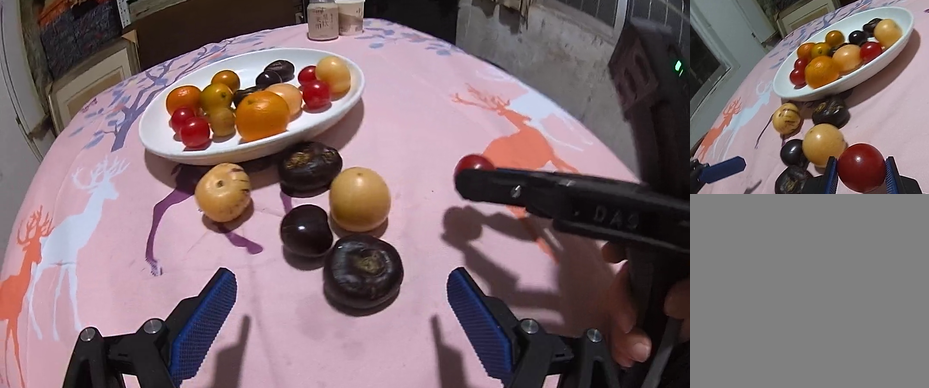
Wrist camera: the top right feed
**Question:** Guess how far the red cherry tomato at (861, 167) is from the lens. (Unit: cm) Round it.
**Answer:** about 10 centimeters

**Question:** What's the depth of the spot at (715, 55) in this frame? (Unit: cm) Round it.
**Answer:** about 149 centimeters

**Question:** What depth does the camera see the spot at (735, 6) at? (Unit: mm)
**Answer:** about 1501 millimeters

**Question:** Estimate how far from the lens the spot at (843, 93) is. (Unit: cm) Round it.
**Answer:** about 26 centimeters

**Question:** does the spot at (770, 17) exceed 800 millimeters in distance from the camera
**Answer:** yes

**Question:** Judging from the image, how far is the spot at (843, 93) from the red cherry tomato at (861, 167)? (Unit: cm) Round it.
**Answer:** about 16 centimeters

